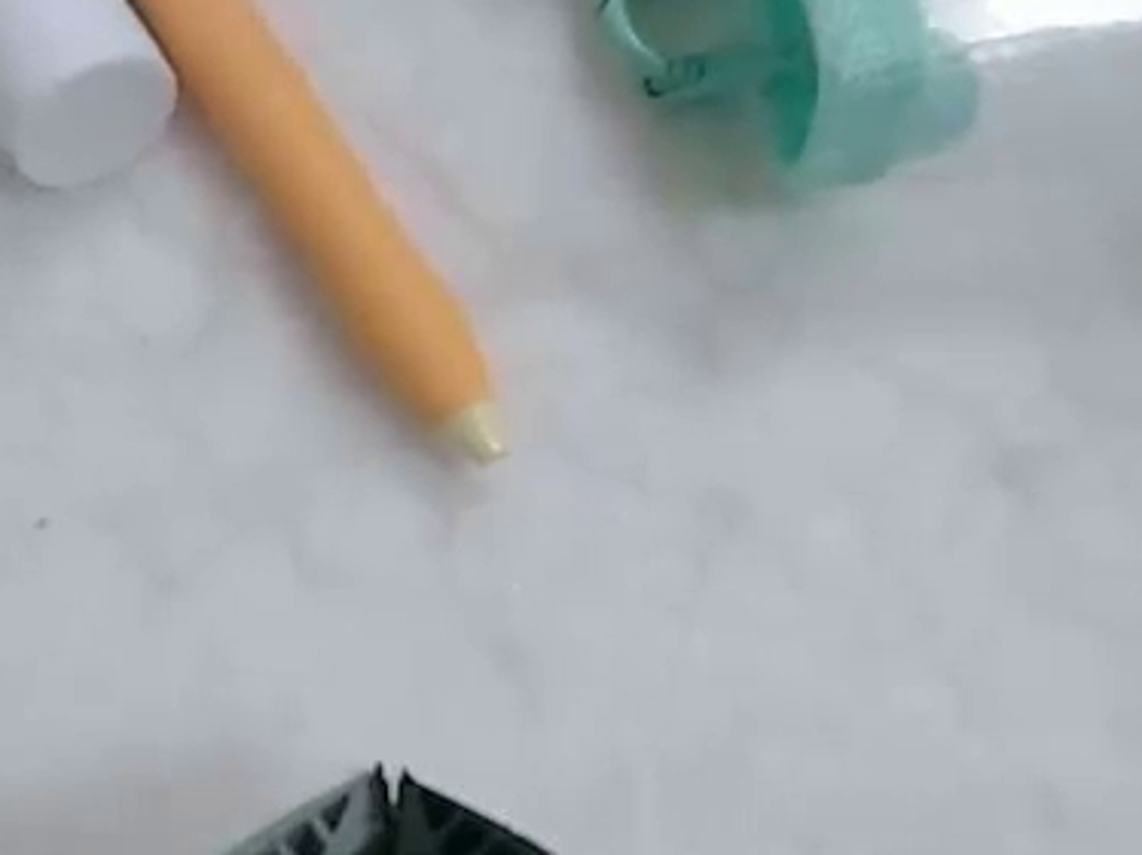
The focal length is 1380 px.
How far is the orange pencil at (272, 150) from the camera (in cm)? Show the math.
Actual span: about 1.2 cm
Edge pixels: (238, 173), (327, 115)
Apparent span = sqrt((327 - 238)^2 + (173 - 115)^2) = 106 px
Distance from the camera = focal length * actual span / apparent span = 1380 * 1.2 / 106 = 15.6 cm
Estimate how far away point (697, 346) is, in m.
0.15
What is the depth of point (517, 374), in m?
0.15
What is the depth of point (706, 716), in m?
0.15
